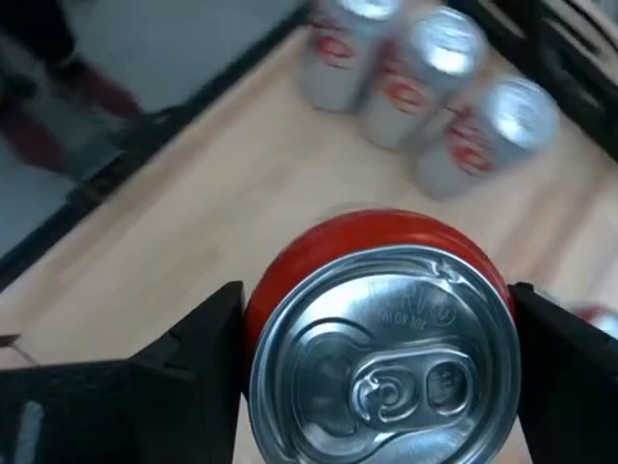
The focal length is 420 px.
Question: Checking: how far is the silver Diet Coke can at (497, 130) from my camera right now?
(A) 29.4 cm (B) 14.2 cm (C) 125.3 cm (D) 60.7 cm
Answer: (A) 29.4 cm

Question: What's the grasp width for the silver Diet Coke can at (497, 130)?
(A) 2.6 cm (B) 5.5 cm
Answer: (B) 5.5 cm

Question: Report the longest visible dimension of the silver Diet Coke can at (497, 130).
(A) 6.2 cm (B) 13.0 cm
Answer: (B) 13.0 cm

